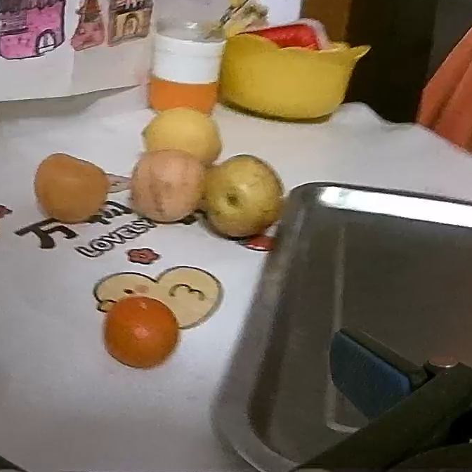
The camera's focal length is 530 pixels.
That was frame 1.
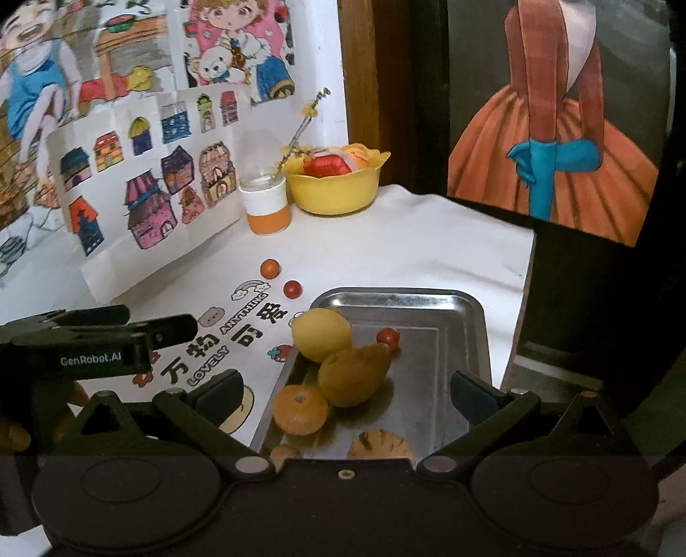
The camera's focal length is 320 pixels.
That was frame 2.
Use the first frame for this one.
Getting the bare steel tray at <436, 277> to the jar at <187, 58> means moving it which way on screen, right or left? left
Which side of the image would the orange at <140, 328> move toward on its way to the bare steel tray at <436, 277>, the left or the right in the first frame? right
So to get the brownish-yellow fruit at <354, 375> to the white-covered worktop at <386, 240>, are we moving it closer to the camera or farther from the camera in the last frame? farther
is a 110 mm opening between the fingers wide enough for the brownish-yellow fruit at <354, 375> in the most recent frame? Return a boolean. true
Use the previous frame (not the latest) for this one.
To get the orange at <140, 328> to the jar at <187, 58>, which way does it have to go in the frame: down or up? up
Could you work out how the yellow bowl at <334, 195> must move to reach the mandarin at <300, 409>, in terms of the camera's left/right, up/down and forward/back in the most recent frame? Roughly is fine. 18 mm to the left; 273 mm down; 293 mm back
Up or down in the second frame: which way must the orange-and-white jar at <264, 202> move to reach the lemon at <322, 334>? down
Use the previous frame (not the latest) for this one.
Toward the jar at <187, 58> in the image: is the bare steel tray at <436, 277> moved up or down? up
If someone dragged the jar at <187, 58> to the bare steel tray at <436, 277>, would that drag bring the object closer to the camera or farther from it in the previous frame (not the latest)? closer
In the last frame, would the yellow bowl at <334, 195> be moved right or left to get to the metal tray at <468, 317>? right
